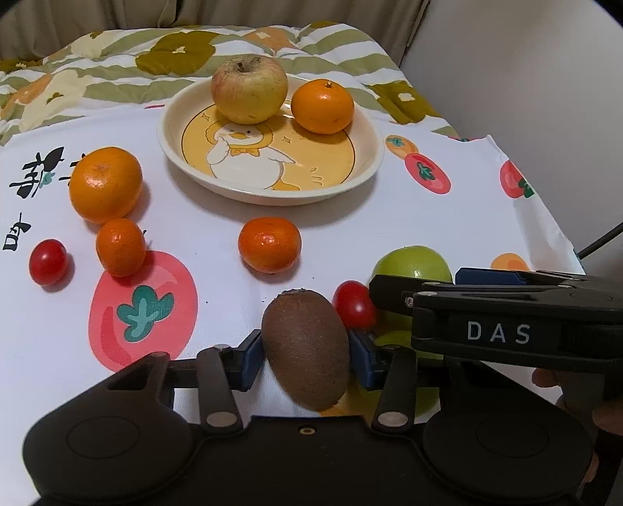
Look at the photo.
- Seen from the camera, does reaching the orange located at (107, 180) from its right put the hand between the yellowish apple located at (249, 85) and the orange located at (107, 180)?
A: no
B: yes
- B
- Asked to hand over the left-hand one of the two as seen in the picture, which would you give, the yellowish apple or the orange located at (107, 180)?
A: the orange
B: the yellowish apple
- A
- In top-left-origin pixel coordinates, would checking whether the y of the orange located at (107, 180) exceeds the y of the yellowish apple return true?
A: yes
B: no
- A
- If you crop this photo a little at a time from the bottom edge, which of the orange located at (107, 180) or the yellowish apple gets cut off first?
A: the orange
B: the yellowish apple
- A
